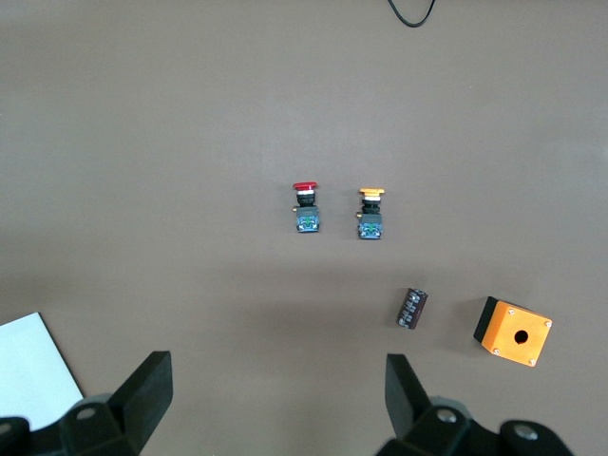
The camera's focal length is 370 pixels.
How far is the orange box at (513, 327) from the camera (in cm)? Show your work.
True span ≈ 8.1 cm
Edges: (502, 356), (521, 307)
Span in pixels = sqrt((521 - 502)^2 + (356 - 307)^2) = 53 px
Depth = focal length * true span / span in pixels = 370 * 8.1 / 53 = 56.5 cm
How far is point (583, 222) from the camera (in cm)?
59.4
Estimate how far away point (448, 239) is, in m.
0.60
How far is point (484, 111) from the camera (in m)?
0.58
